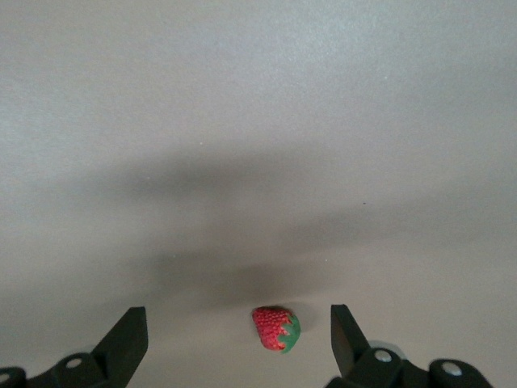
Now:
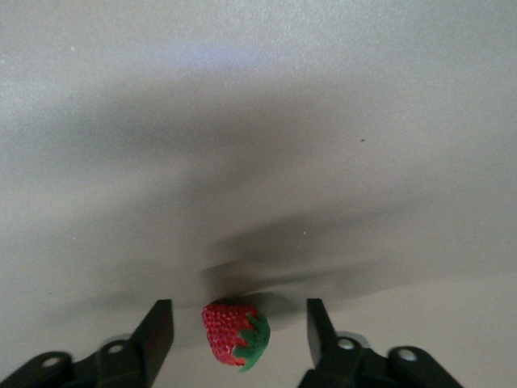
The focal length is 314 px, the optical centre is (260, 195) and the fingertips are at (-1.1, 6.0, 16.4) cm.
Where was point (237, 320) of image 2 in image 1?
[280, 317]
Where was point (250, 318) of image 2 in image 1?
[288, 317]
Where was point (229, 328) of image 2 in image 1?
[274, 323]
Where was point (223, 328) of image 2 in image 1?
[270, 323]
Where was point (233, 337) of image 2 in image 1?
[277, 329]
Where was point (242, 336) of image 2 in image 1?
[283, 328]
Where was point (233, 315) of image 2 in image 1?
[276, 314]
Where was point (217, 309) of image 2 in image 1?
[265, 311]
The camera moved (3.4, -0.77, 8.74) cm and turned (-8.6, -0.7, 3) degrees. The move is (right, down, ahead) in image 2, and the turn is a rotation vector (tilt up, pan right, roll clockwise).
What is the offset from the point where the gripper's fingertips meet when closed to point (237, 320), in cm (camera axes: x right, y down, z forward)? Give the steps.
In image 1: (280, 317)
Lens distortion: small
With the camera's turn undone = (280, 317) rotated by (8.6, 0.7, -3) degrees = (288, 264)
Disparity in y = 264 - 320 = -56 px
Pixels from centre = 264 - 195 = 69 px
Depth = (focal length × move down - pixels from centre × move ahead) / disparity = (314 × (-0.77) - 69 × 8.74) / (-56) = (-241.78 - 603.06) / (-56) = -844.84 / (-56) = 15.1 cm
Right of the camera = (x - centre x) × depth / focal length = (237 - 260) × 15.1 / 314 = -1.1 cm
Down from the camera = (y - centre y) × depth / focal length = (320 - 195) × 15.1 / 314 = 6.0 cm
Offset = (right, down, depth) - fingertips = (-1.1, 6.0, 15.1) - (-1.1, 6.0, 16.4) = (0.0, 0.0, -1.3) cm
Between the fingers? yes
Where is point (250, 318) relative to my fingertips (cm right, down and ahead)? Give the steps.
In image 1: (288, 317)
Lens distortion: small
With the camera's turn undone = (288, 317) rotated by (8.6, 0.7, -3) degrees = (295, 264)
Disparity in y = 264 - 318 = -54 px
Pixels from centre = 264 - 195 = 69 px
Depth = (focal length × move down - pixels from centre × move ahead) / disparity = (314 × (-0.77) - 69 × 8.74) / (-54) = (-241.78 - 603.06) / (-54) = -844.84 / (-54) = 15.6 cm
Right of the camera = (x - centre x) × depth / focal length = (250 - 260) × 15.6 / 314 = -0.5 cm
Down from the camera = (y - centre y) × depth / focal length = (318 - 195) × 15.6 / 314 = 6.1 cm
Offset = (right, down, depth) - fingertips = (-0.5, 6.1, 15.6) - (-1.1, 6.0, 16.4) = (0.6, 0.1, -0.8) cm
Between the fingers? yes
